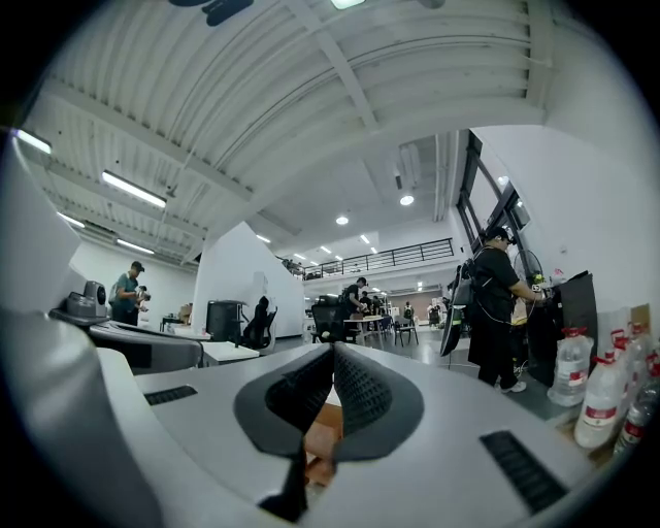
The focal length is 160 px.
depth check: the spot at pixel (241, 157) vs the spot at pixel (416, 208), which is farther
a. the spot at pixel (416, 208)
b. the spot at pixel (241, 157)
Answer:
a
depth check: the spot at pixel (294, 207) vs the spot at pixel (420, 191), which is farther
a. the spot at pixel (294, 207)
b. the spot at pixel (420, 191)
Answer:
a
depth check: the spot at pixel (273, 156) vs the spot at pixel (246, 204), which is farther
a. the spot at pixel (273, 156)
b. the spot at pixel (246, 204)
Answer:
b
Find the distance between the spot at pixel (223, 269) and the camera.
a. 1.6 metres
b. 3.0 metres
Answer:
b
